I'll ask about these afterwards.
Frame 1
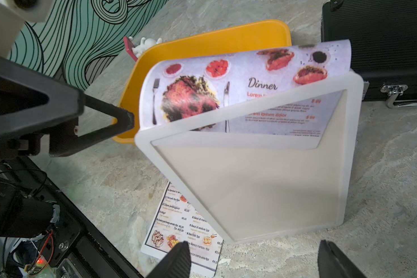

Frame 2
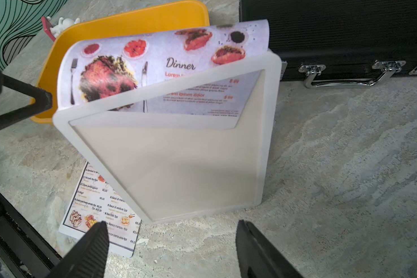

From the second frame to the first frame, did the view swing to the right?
no
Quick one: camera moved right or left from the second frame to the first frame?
left
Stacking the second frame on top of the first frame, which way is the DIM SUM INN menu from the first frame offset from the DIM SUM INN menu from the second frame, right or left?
right
